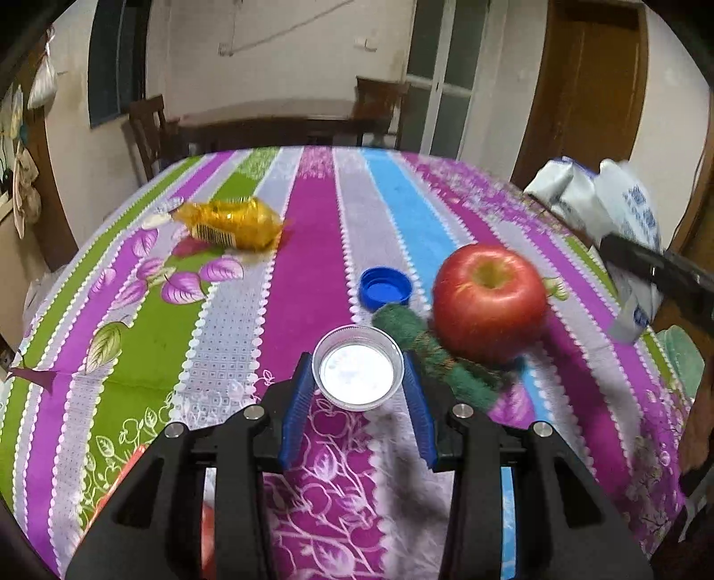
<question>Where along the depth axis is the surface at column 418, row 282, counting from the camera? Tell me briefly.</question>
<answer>22.4cm, roughly.</answer>
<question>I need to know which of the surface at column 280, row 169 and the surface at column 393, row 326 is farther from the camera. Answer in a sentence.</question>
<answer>The surface at column 280, row 169 is further away.</answer>
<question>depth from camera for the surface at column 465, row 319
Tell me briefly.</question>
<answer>Close to 14.0cm.</answer>
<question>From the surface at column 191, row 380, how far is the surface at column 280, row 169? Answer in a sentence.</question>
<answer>They're about 37.8cm apart.</answer>
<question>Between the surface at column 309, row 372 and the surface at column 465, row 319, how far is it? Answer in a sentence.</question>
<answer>My estimate is 8.6cm.</answer>
